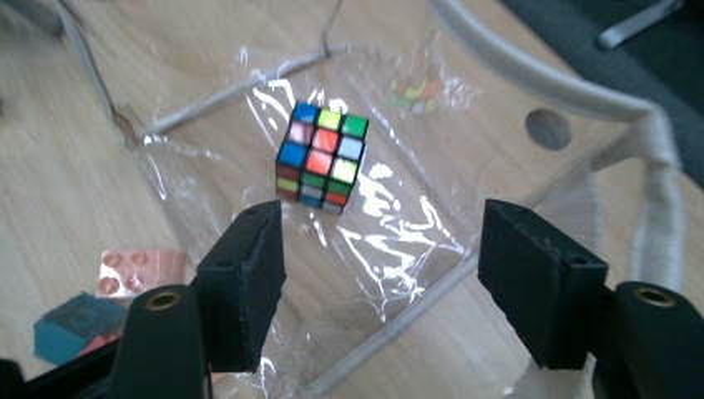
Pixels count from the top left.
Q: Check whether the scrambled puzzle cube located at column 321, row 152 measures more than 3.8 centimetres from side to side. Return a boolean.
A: true
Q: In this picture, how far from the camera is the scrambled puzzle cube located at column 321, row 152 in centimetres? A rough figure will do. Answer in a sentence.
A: I'd say 25 centimetres.
